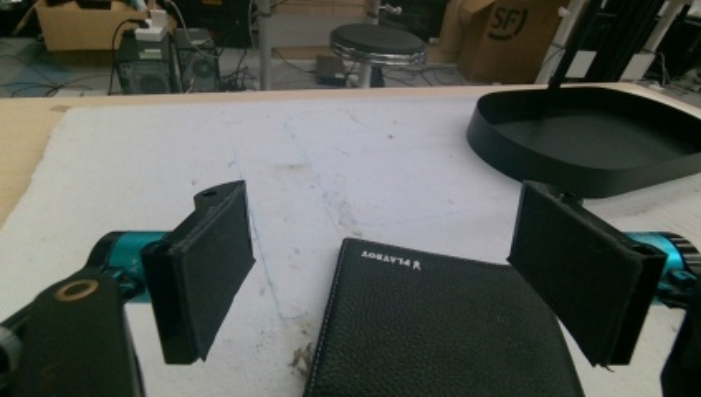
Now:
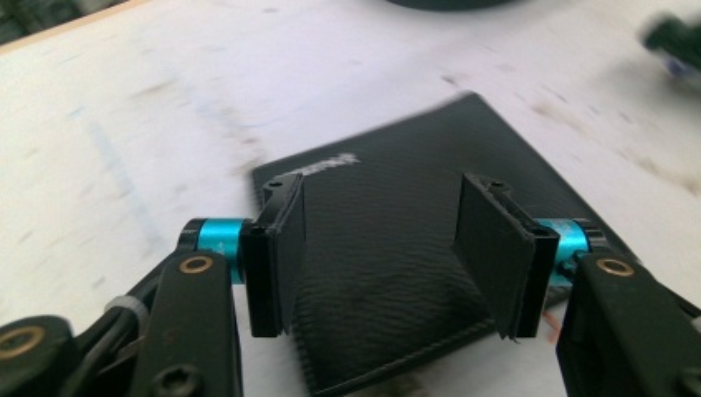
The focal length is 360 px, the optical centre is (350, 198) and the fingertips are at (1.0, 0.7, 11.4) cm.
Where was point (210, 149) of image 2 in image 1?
[325, 229]
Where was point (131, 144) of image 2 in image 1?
[266, 203]
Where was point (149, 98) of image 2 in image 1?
[288, 172]
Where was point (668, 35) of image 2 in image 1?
out of view
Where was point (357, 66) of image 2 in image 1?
[451, 205]
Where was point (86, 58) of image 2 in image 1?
[246, 126]
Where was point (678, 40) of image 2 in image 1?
out of view
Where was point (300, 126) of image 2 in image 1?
[396, 236]
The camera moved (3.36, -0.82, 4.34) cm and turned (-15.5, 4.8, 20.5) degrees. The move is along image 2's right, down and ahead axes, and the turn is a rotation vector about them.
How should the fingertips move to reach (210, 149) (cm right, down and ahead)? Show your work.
Same point in image 1: (325, 229)
Lens distortion: small
Without the rotation = (325, 229) rotated by (15.5, -4.8, -20.5) degrees = (290, 145)
Disparity in x = 290 - 210 = 80 px
Pixels from centre = 290 - 350 = -60 px
Depth = (focal length × move right - pixels from centre × move ahead) / disparity = (360 × 3.36 - (-60) × 4.34) / 80 = (1209.6 - (-260.4)) / 80 = 1470 / 80 = 18.4 cm
Right of the camera = (x - centre x) × depth / focal length = (210 - 350) × 18.4 / 360 = -7.2 cm
Down from the camera = (y - centre y) × depth / focal length = (149 - 198) × 18.4 / 360 = -2.5 cm
Offset = (right, down, depth) - fingertips = (-7.2, -2.5, 18.4) - (1.0, 0.7, 11.4) = (-8.2, -3.2, 7.0) cm
Would closing now pinch that exact spot? no
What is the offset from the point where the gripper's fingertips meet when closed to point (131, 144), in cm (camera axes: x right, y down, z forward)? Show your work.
Same point in image 1: (266, 203)
Lens distortion: small
Without the rotation = (266, 203) rotated by (15.5, -4.8, -20.5) degrees = (221, 141)
Disparity in x = 221 - 131 = 90 px
Pixels from centre = 221 - 350 = -129 px
Depth = (focal length × move right - pixels from centre × move ahead) / disparity = (360 × 3.36 - (-129) × 4.34) / 90 = (1209.6 - (-559.86)) / 90 = 1769.46 / 90 = 19.7 cm
Right of the camera = (x - centre x) × depth / focal length = (131 - 350) × 19.7 / 360 = -12.0 cm
Down from the camera = (y - centre y) × depth / focal length = (144 - 198) × 19.7 / 360 = -3.0 cm
Offset = (right, down, depth) - fingertips = (-12.0, -3.0, 19.7) - (1.0, 0.7, 11.4) = (-13.0, -3.7, 8.3) cm
Would closing now pinch that exact spot? no
